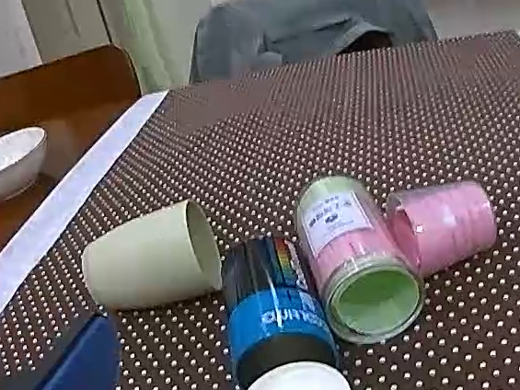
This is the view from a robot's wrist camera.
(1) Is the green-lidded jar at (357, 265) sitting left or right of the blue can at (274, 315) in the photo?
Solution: right
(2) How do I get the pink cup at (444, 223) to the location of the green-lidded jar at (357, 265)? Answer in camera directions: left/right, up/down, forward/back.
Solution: left: 0.063 m / down: 0.020 m / back: 0.044 m
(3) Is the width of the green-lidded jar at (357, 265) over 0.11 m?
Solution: no
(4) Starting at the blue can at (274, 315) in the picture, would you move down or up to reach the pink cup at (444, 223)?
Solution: up
